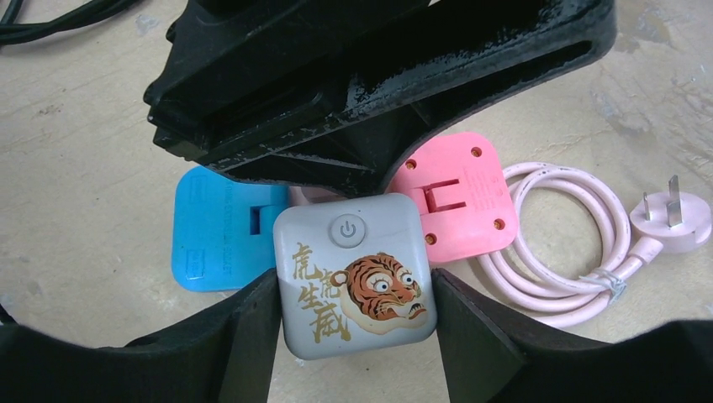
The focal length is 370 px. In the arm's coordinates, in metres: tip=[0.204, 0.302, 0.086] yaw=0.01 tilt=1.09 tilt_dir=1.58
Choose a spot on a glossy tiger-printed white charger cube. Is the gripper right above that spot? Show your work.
Glossy tiger-printed white charger cube: at (350, 247)
Spot straight below the gripper: (358, 271)
Error right in the image ≈ -0.004 m
Error up in the image ≈ 0.007 m
Image right, in the arm's axes = (cos(yaw), sin(yaw)) = (cos(0.01), sin(0.01)) = (1.000, 0.010)
Image up, in the arm's axes = (-sin(yaw), cos(yaw)) = (-0.010, 1.000)
Move = error right · image right + error up · image up = -0.004 · (1.000, 0.010) + 0.007 · (-0.010, 1.000) = (-0.004, 0.007) m
New position = tip + move = (0.204, 0.302) + (-0.004, 0.007) = (0.200, 0.309) m
Length of the move = √((-0.004)² + 0.007²) = 0.008 m
Lined up (within 0.02 m)? 0.008 < 0.02, so yes
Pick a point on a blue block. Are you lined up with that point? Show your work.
Blue block: at (226, 211)
Spot straight below the gripper: (358, 271)
Error right in the image ≈ -0.066 m
Error up in the image ≈ 0.031 m
Image right, in the arm's axes = (cos(yaw), sin(yaw)) = (cos(0.01), sin(0.01)) = (1.000, 0.010)
Image up, in the arm's axes = (-sin(yaw), cos(yaw)) = (-0.010, 1.000)
Move = error right · image right + error up · image up = -0.066 · (1.000, 0.010) + 0.031 · (-0.010, 1.000) = (-0.066, 0.030) m
New position = tip + move = (0.204, 0.302) + (-0.066, 0.030) = (0.138, 0.332) m
Length of the move = √((-0.066)² + 0.030²) = 0.072 m
Lined up (within 0.02 m)? 0.072 ≥ 0.02, so no
